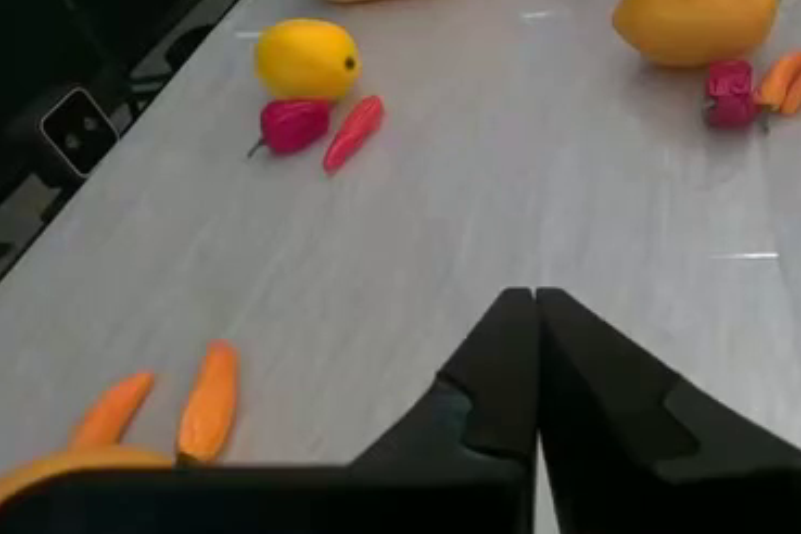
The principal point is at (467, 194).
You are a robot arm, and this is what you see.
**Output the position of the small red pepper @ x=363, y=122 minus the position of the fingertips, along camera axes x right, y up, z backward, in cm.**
(-6.7, 5.7, -27.1)

